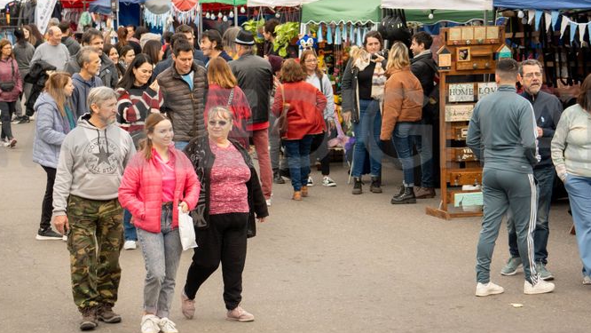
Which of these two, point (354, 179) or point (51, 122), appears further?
point (354, 179)

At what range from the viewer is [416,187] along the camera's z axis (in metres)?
13.7

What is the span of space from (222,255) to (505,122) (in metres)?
2.43

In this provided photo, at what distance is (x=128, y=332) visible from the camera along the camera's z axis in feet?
25.8

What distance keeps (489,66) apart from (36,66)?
7489 mm

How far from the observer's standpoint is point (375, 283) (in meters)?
9.26

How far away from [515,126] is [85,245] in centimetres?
335

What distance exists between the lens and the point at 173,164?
24.8ft

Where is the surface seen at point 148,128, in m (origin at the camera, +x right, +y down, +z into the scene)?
(-0.99, -0.26, 7.52)

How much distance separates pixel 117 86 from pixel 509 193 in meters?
4.90

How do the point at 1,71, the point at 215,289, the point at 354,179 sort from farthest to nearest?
the point at 1,71, the point at 354,179, the point at 215,289

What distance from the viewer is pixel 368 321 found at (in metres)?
8.06

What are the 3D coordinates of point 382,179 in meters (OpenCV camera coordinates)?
(1.15, 0.18, 14.86)

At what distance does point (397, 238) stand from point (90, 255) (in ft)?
13.5

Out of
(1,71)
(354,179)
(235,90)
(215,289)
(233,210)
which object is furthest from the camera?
(1,71)

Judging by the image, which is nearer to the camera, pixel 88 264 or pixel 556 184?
pixel 88 264

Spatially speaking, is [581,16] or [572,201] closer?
[572,201]

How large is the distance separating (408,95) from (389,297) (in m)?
4.56

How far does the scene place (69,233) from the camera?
7.89 metres

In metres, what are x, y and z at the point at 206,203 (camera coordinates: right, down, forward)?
(-0.62, 0.26, 7.69)

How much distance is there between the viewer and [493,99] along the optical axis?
28.7 ft

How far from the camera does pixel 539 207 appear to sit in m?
9.47

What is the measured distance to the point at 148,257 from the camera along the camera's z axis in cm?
747
